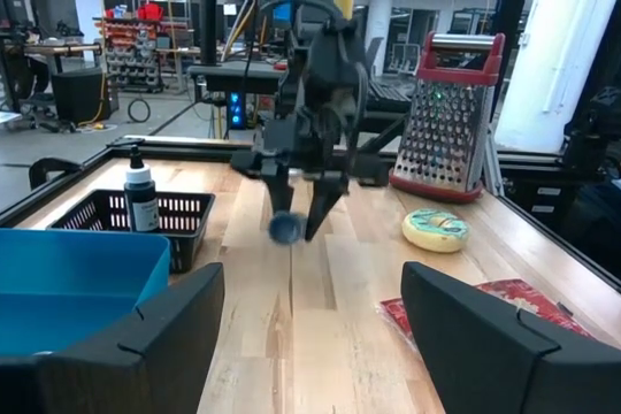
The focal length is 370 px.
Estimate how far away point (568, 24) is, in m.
2.96
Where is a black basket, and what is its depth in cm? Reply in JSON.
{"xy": [98, 214], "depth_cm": 46.1}
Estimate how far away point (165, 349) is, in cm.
6.5
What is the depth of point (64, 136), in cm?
404.1
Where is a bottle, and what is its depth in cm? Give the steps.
Pixel: (142, 201)
Opposite edges: (125, 191), (154, 187)
Span in pixels = sqrt((154 - 125)^2 + (191 - 187)^2) = 29 px
True span: about 3.2 cm
Depth = focal length * true span / span in pixels = 370 * 3.2 / 29 = 40.8 cm
